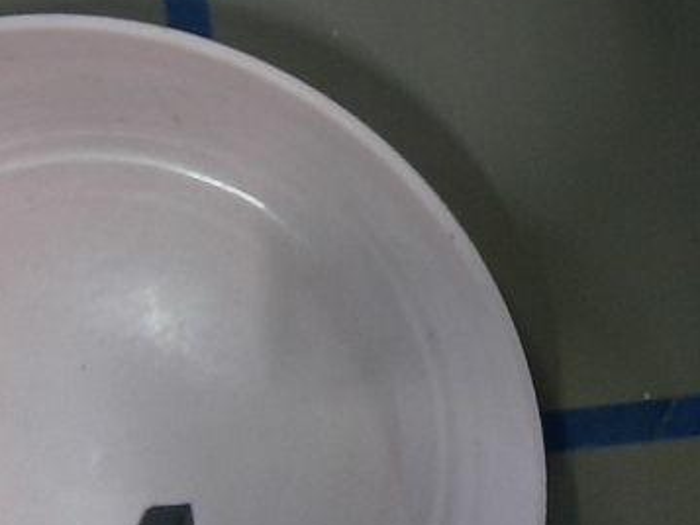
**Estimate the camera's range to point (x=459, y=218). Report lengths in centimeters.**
20 centimeters.

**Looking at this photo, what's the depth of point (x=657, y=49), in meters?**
0.19 meters.

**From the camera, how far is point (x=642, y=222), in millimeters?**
201 millimeters.

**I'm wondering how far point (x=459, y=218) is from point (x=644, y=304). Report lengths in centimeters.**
5 centimeters.

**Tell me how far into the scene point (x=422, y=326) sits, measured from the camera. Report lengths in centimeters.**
20 centimeters.

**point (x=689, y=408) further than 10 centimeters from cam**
Yes.

